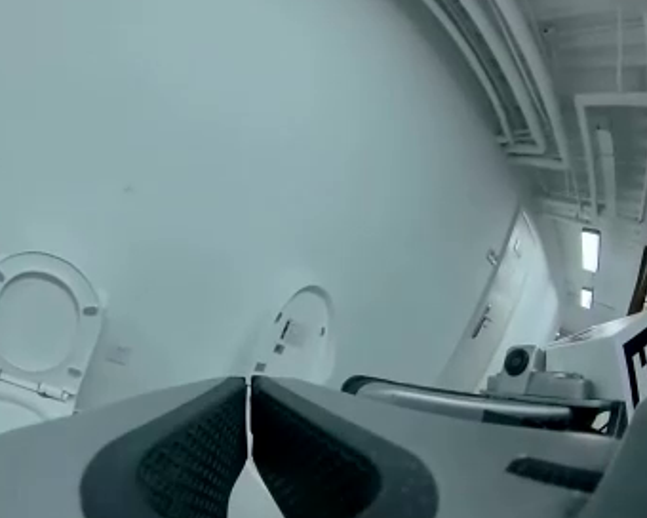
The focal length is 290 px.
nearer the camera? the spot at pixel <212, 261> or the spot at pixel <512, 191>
the spot at pixel <212, 261>
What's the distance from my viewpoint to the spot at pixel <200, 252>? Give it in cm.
about 102.0 cm
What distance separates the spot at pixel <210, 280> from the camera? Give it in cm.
about 107.1 cm
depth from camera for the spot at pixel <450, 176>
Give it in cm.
about 182.9 cm
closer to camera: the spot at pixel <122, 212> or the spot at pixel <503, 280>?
the spot at pixel <122, 212>
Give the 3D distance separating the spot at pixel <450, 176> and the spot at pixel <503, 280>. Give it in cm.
about 155.3 cm
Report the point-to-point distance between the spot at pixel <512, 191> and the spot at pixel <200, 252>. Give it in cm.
about 269.4 cm
